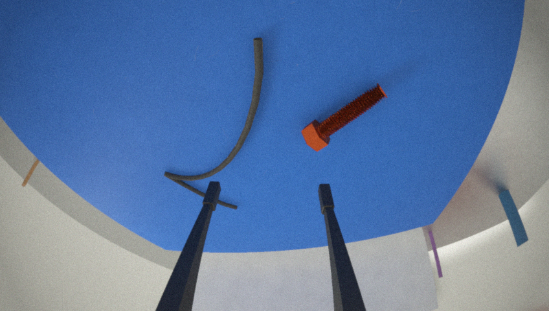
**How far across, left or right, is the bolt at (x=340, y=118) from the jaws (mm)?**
Should be 61 mm right.

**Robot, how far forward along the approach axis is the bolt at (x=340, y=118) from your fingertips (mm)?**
About 48 mm, forward only.

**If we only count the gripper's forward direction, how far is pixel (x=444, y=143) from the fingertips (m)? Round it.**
0.07 m along the approach axis.

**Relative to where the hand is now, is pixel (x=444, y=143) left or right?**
For pixel (x=444, y=143), it's right.

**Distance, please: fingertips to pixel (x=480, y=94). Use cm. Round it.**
roughly 26 cm

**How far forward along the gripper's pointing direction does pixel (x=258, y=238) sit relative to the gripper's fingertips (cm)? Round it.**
Pixel (x=258, y=238): 14 cm.

